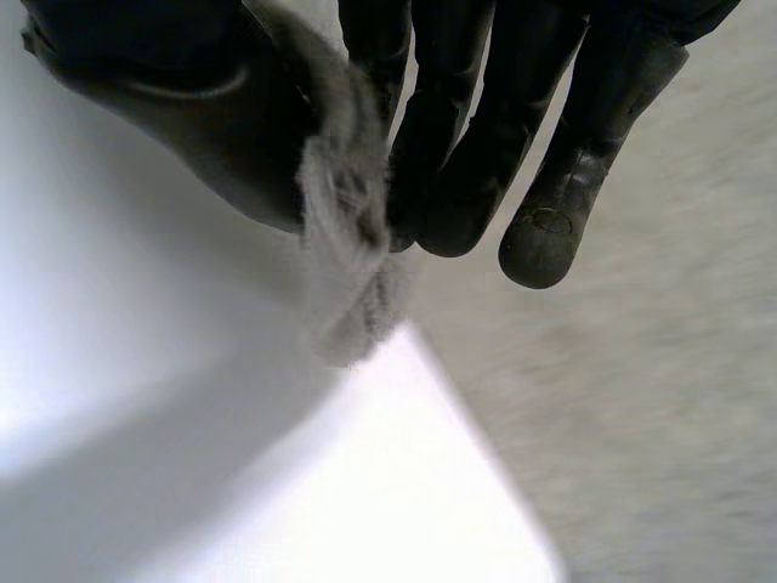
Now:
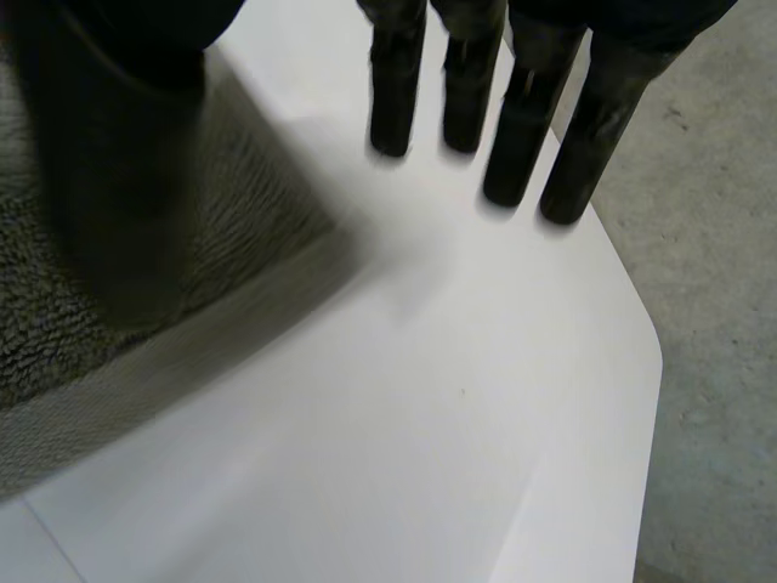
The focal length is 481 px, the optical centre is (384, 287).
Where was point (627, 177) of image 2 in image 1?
[505, 420]
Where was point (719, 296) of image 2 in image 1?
[601, 529]
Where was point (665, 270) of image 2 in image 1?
[552, 503]
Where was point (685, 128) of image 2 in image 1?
[542, 382]
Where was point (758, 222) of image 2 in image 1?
[614, 463]
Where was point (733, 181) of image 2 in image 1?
[588, 427]
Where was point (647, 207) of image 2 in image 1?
[526, 446]
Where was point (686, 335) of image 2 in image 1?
[582, 567]
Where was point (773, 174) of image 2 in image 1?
[615, 423]
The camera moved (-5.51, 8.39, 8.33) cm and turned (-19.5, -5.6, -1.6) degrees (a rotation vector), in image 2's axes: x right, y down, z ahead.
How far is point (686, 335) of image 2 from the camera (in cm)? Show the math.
Match in image 1: (582, 567)
Lens distortion: small
With the camera's turn undone = (582, 567) rotated by (19.5, 5.6, 1.6) degrees = (605, 390)
Parallax in x = 605 - 686 = -81 px
Pixels from centre = 605 - 384 = 221 px
Depth = (focal length * move right - pixels from centre * move ahead) / parallax = (481 * (-5.51) - 221 * 8.33) / (-81) = (-2650.31 - 1840.93) / (-81) = -4491.24 / (-81) = 55.4 cm
